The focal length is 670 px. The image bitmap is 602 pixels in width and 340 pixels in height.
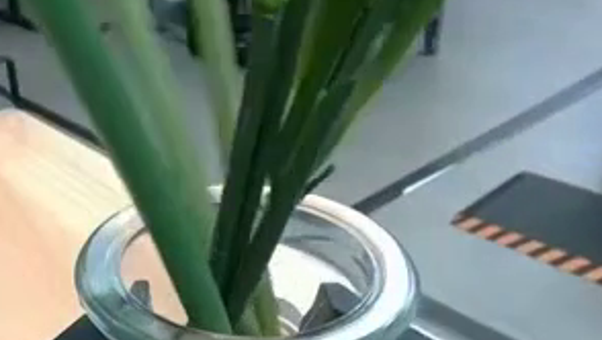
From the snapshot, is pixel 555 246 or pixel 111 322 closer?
pixel 111 322

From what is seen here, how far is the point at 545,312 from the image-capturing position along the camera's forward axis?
6.369 feet

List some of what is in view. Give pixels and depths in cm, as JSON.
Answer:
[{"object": "vase", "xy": [246, 326], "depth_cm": 9.0}]

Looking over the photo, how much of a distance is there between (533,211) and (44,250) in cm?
231.9

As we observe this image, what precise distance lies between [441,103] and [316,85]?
3274mm

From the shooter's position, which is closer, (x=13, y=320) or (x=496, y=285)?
(x=13, y=320)

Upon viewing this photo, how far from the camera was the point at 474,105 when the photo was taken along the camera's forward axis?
3252 mm

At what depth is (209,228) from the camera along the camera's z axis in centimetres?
8.3

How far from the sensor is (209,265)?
85mm

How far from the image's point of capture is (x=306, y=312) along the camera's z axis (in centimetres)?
9.7

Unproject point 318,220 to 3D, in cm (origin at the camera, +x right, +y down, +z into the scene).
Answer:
(0.2, 0.8, 10.3)

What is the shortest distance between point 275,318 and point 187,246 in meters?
0.021

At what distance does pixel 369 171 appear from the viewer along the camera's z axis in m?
2.668

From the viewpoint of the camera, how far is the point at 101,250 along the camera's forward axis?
0.292ft

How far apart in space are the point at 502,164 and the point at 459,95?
0.712 meters

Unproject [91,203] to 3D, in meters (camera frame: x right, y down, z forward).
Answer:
(-0.101, 0.016, 0.311)

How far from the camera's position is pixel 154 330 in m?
0.080
